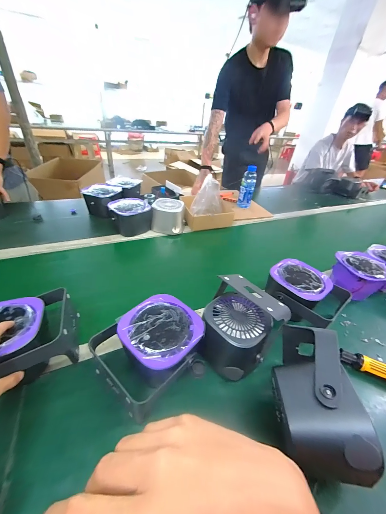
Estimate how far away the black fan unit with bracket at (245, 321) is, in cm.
44.7
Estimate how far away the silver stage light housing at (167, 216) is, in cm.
89.2
